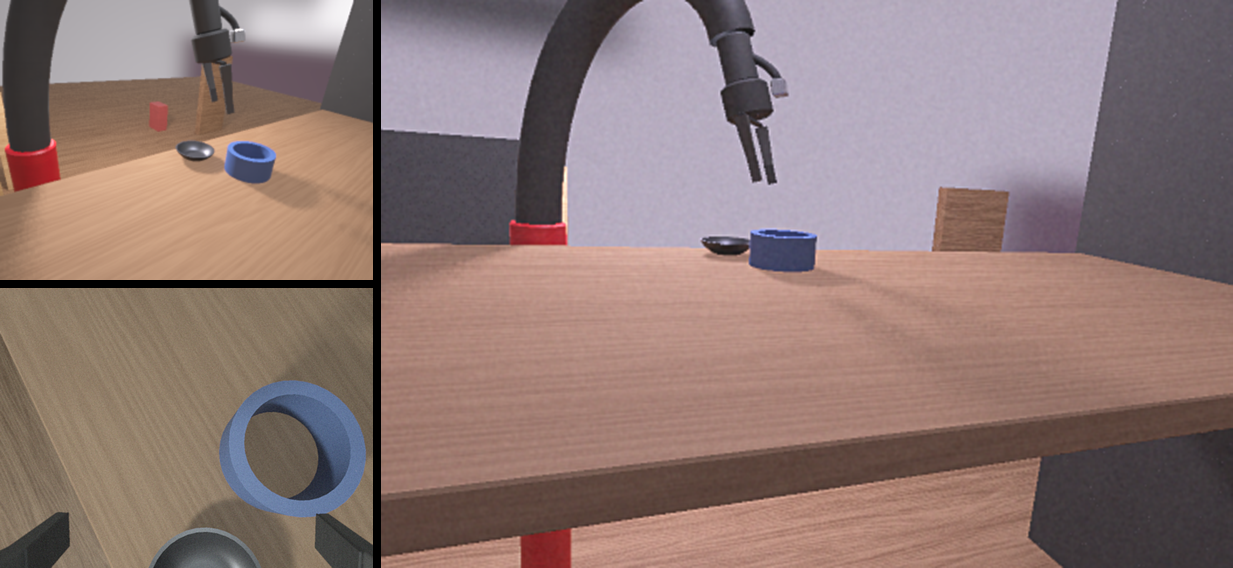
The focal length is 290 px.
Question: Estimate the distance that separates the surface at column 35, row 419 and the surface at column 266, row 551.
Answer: 94.9 centimetres

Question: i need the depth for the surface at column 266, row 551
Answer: 23.3 centimetres

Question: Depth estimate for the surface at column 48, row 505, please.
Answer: 91.7 centimetres

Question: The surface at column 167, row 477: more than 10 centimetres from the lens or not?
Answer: Yes

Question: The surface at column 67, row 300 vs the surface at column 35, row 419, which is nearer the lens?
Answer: The surface at column 67, row 300

